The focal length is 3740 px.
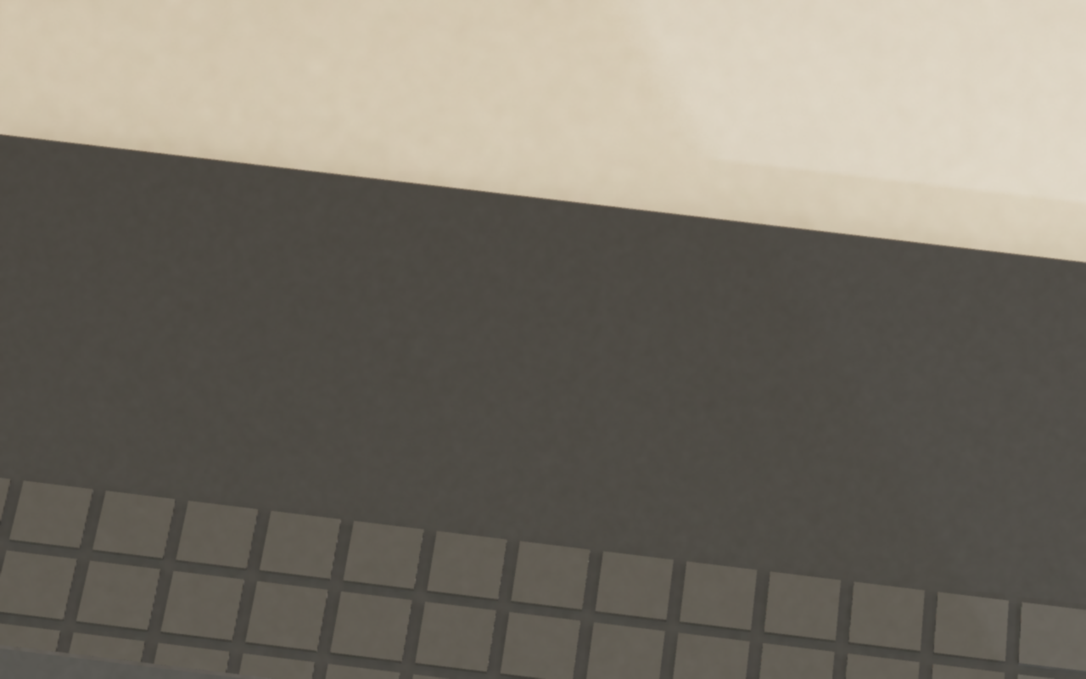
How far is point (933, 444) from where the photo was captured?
0.868 m

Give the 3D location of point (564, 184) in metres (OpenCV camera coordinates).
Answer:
(0.005, -0.038, 0.925)

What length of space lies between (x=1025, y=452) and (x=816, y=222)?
8.8cm

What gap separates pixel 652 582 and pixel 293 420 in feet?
0.305

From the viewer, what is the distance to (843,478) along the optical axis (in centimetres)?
86.2

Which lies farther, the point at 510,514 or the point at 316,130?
the point at 316,130

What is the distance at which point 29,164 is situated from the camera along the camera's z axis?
907mm

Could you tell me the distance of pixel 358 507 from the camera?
0.853 m

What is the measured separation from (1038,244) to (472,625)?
7.23 inches

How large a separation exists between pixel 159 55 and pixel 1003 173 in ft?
0.701

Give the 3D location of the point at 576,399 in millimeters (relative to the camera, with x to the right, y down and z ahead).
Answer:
(8, 14, 872)

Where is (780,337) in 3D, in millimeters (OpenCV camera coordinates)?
(56, -1, 885)

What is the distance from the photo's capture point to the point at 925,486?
0.861m

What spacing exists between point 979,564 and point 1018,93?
0.495 ft

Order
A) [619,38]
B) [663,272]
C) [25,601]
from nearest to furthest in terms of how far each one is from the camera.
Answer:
[25,601]
[663,272]
[619,38]

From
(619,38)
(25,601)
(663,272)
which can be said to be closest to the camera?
(25,601)

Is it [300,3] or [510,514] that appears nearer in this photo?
[510,514]

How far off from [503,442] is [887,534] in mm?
91

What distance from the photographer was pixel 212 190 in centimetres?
90.4

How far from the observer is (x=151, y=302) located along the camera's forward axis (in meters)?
0.884

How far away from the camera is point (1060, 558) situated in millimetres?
851

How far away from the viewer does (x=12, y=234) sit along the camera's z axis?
894mm
